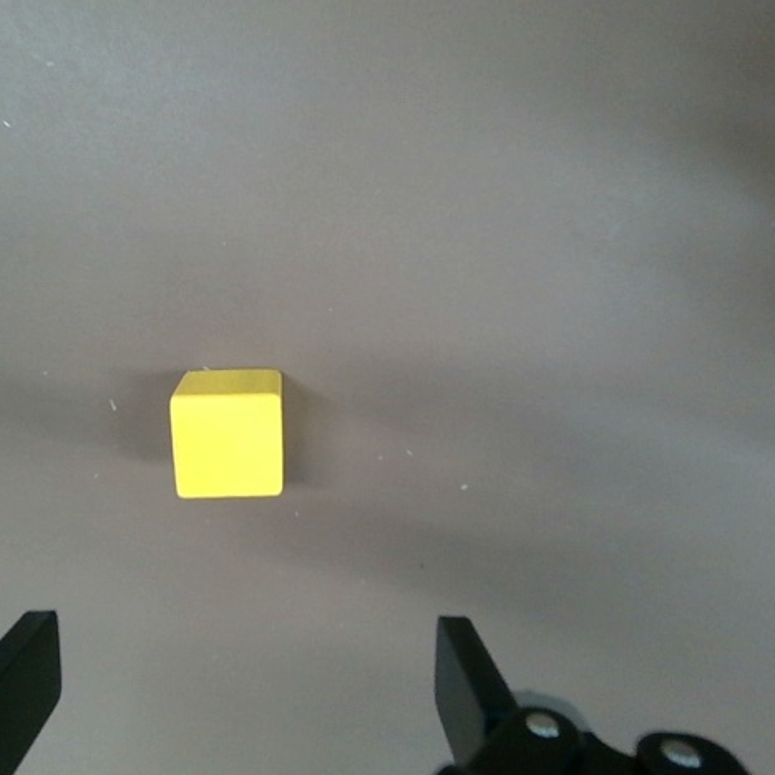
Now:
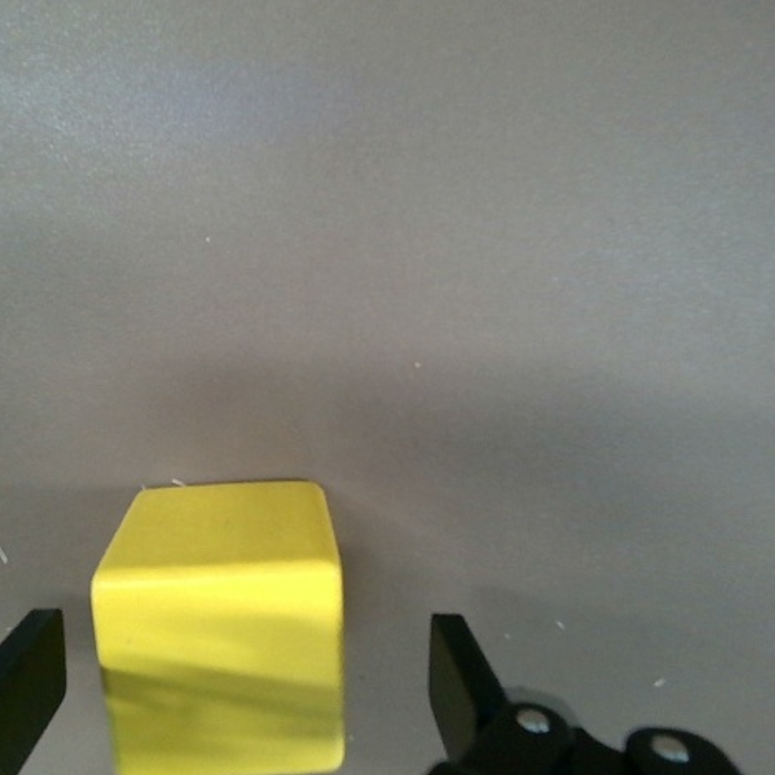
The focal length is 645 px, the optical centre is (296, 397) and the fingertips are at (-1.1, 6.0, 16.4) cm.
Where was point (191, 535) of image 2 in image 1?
[214, 385]
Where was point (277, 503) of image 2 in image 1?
[256, 376]
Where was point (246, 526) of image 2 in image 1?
[239, 383]
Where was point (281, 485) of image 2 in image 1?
[259, 370]
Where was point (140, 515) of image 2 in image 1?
[187, 380]
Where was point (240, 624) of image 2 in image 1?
[235, 417]
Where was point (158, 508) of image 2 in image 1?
[197, 378]
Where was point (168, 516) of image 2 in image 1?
[202, 380]
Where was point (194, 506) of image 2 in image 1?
[215, 377]
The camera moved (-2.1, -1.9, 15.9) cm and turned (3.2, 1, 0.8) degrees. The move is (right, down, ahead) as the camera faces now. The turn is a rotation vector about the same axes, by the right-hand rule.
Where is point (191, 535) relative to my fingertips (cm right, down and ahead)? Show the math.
In image 1: (214, 385)
Lens distortion: small
Corrected for the turn = (214, 385) rotated by (-3.2, -1, -0.8) degrees = (203, 422)
Parallax in y = 422 - 535 = -113 px
Pixels from centre = 422 - 397 = 25 px
Depth = (focal length * move down - pixels from centre * move ahead) / parallax = (645 * (-1.9) - 25 * 15.9) / (-113) = (-1225.5 - 397.5) / (-113) = -1623 / (-113) = 14.4 cm
Right of the camera = (x - centre x) * depth / focal length = (191 - 296) * 14.4 / 645 = -2.3 cm
Down from the camera = (y - centre y) * depth / focal length = (535 - 397) * 14.4 / 645 = 3.1 cm
From the fingertips = (right, down, depth) - fingertips = (-2.3, 3.1, 14.4) - (-1.1, 6.0, 16.4) = (-1.2, -2.9, -2.0) cm
Is that point where the fingertips would close? no
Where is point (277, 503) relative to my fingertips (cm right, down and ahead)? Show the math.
In image 1: (256, 376)
Lens distortion: small
Corrected for the turn = (256, 376) rotated by (-3.2, -1, -0.8) degrees = (245, 413)
Parallax in y = 413 - 503 = -90 px
Pixels from centre = 413 - 397 = 16 px
Depth = (focal length * move down - pixels from centre * move ahead) / parallax = (645 * (-1.9) - 16 * 15.9) / (-90) = (-1225.5 - 254.4) / (-90) = -1479.9 / (-90) = 16.4 cm
Right of the camera = (x - centre x) * depth / focal length = (277 - 296) * 16.4 / 645 = -0.5 cm
Down from the camera = (y - centre y) * depth / focal length = (503 - 397) * 16.4 / 645 = 2.7 cm
From the fingertips = (right, down, depth) - fingertips = (-0.5, 2.7, 16.4) - (-1.1, 6.0, 16.4) = (0.6, -3.3, 0.0) cm
Is that point where the fingertips would close? no
